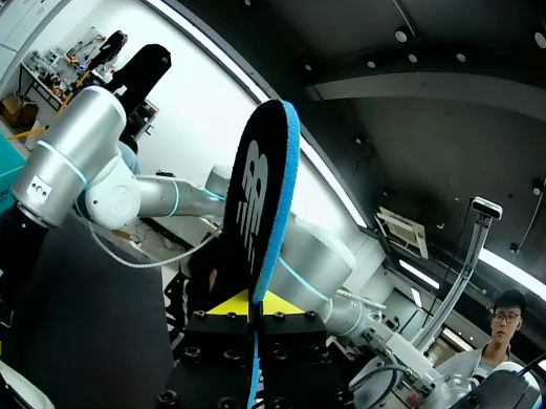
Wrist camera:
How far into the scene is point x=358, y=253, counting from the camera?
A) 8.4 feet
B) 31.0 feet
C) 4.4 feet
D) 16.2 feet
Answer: D)
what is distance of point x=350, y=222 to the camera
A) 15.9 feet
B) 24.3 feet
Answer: A)
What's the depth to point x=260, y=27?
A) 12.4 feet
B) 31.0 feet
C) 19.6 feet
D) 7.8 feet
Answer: D)
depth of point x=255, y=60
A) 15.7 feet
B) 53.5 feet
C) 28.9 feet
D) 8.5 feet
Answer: D)
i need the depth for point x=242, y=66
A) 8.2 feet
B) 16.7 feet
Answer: A)
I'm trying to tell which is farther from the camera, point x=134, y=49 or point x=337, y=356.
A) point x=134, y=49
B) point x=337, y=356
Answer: A)
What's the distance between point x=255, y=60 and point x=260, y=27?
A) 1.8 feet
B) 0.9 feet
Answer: A)
